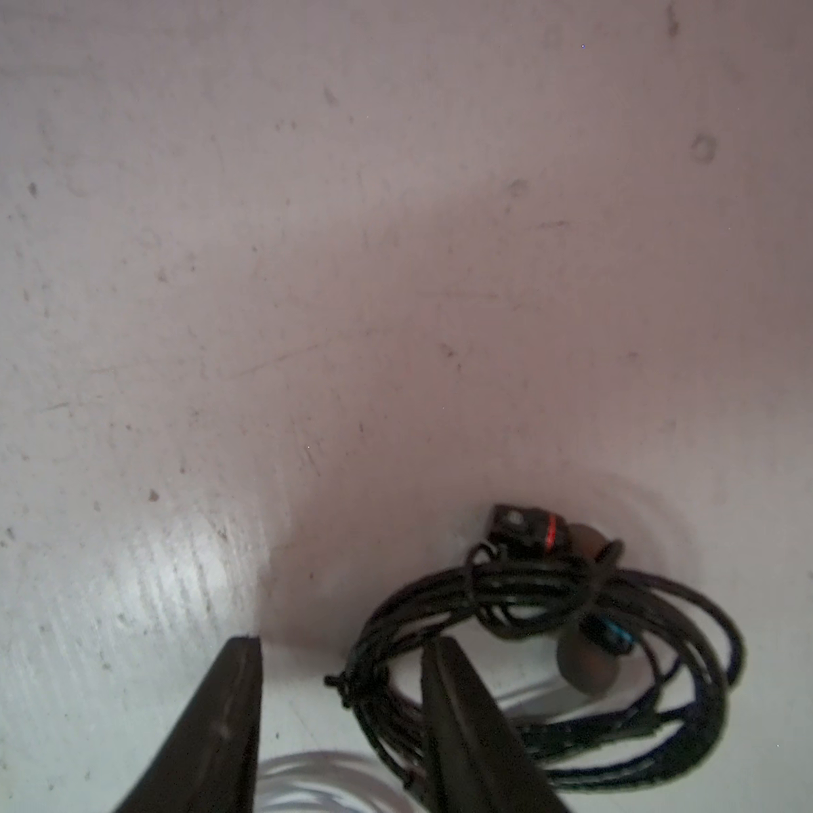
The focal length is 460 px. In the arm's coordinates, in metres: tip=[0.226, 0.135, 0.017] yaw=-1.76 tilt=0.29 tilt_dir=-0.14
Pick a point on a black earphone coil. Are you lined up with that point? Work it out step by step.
Black earphone coil: pixel (566, 613)
Spot straight below the gripper: (352, 639)
Gap right in the picture ≈ 0.042 m
Gap up in the picture ≈ 0.014 m
Picture right, in the arm's axes = (cos(yaw), sin(yaw)) = (cos(-1.76), sin(-1.76)) = (-0.188, -0.982)
Picture up, in the arm's axes = (-sin(yaw), cos(yaw)) = (0.982, -0.188)
Move = gap right × picture right + gap up × picture up = 0.042 × (-0.188, -0.982) + 0.014 × (0.982, -0.188) = (0.006, -0.044) m
Goal = tip + move = (0.226, 0.135) + (0.006, -0.044) = (0.232, 0.091) m
Length of the move = √(0.006² + (-0.044)²) = 0.044 m
Lined up (within 0.02 m)? 0.044 ≥ 0.02, so no
